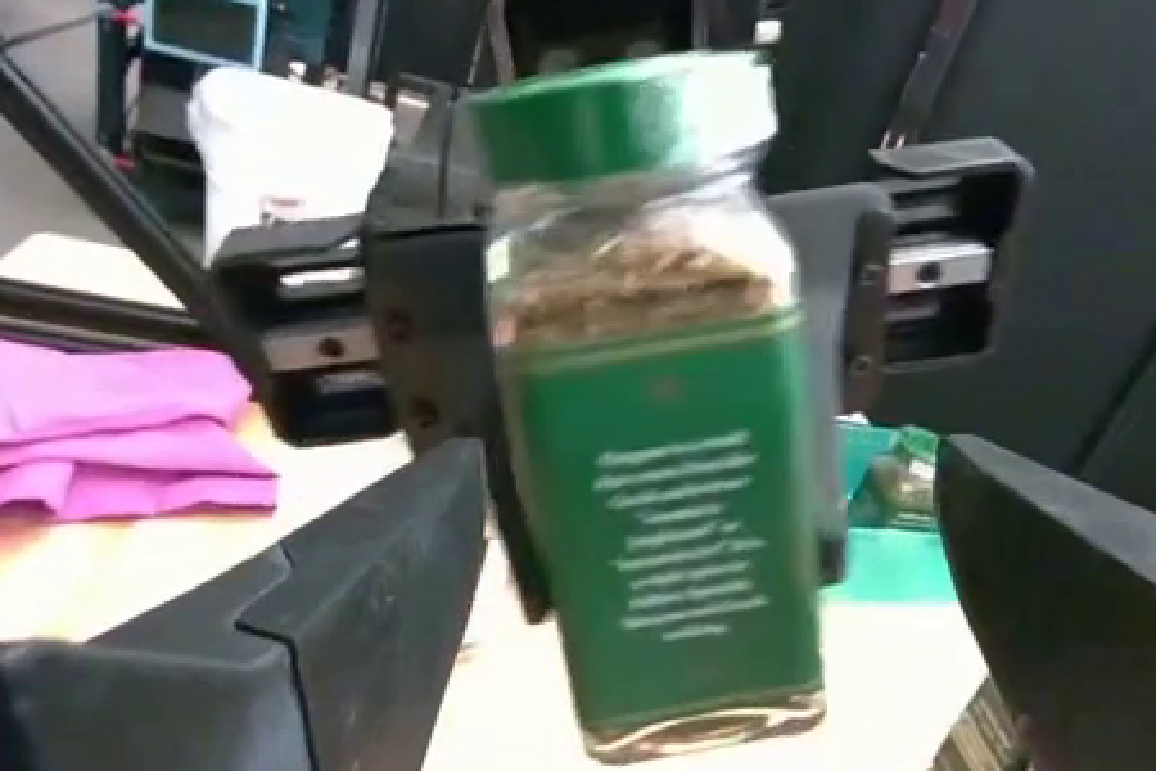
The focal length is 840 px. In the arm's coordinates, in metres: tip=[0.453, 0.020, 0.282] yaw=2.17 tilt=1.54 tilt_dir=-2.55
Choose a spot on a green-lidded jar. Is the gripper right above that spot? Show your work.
Green-lidded jar: at (648, 314)
Spot straight below the gripper: (663, 601)
Offset right in the image ≈ -0.012 m
Offset up in the image ≈ 0.008 m
Image right, in the arm's axes = (cos(yaw), sin(yaw)) = (cos(2.17), sin(2.17)) = (-0.564, 0.826)
Image up, in the arm's axes = (-sin(yaw), cos(yaw)) = (-0.826, -0.564)
Move = offset right × image right + offset up × image up = -0.012 × (-0.564, 0.826) + 0.008 × (-0.826, -0.564) = (0.000, -0.014) m
Goal = tip + move = (0.453, 0.020) + (0.000, -0.014) = (0.453, 0.006) m
Length of the move = √(0.000² + (-0.014)²) = 0.014 m
Lined up (within 0.02 m)? 0.014 < 0.02, so yes
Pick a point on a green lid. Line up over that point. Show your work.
Green lid: at (669, 109)
Spot straight below the gripper: (663, 601)
Offset right in the image ≈ -0.015 m
Offset up in the image ≈ 0.016 m
Image right, in the arm's axes = (cos(yaw), sin(yaw)) = (cos(2.17), sin(2.17)) = (-0.564, 0.826)
Image up, in the arm's axes = (-sin(yaw), cos(yaw)) = (-0.826, -0.564)
Move = offset right × image right + offset up × image up = -0.015 × (-0.564, 0.826) + 0.016 × (-0.826, -0.564) = (-0.005, -0.021) m
Goal = tip + move = (0.453, 0.020) + (-0.005, -0.021) = (0.448, -0.001) m
Length of the move = √((-0.005)² + (-0.021)²) = 0.022 m
Already lined up (within 0.02 m)? 0.022 ≥ 0.02, so no
